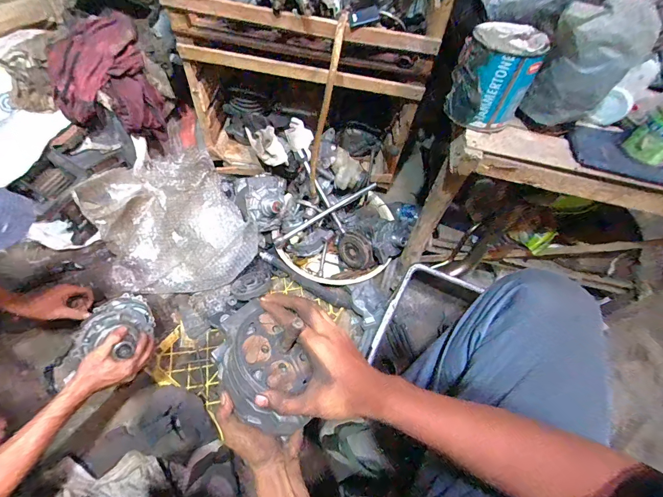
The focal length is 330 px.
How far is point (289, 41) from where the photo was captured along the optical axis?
2.474ft

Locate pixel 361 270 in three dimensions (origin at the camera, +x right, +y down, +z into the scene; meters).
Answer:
(0.084, 0.063, 0.947)

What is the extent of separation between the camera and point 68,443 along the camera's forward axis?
663 mm

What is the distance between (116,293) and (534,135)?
3.161ft

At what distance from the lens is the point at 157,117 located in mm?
873

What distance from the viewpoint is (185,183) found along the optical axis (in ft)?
2.738

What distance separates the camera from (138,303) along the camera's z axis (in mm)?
746

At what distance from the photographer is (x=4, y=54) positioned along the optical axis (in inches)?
30.46

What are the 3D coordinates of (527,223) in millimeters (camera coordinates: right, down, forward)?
(469, -61, 807)

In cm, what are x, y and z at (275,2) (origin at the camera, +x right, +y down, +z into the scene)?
(-11.2, -48.9, 62.9)

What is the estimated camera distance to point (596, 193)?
22.50 inches

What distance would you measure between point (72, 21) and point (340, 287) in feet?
3.435

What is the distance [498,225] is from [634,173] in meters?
0.312

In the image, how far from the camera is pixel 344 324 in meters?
0.895

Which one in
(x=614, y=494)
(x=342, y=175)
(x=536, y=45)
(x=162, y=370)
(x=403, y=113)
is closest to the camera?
(x=614, y=494)

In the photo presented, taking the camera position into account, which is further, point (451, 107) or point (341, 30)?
point (341, 30)

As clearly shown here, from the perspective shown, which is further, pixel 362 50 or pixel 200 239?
pixel 200 239

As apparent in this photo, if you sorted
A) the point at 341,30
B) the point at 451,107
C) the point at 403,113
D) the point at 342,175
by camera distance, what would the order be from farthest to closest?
the point at 342,175, the point at 403,113, the point at 341,30, the point at 451,107

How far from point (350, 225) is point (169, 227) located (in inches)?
20.38

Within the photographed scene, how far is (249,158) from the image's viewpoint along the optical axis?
105.0cm

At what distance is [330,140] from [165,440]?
2.935ft

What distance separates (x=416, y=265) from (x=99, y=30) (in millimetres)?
983

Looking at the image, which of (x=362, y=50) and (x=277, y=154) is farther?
(x=277, y=154)
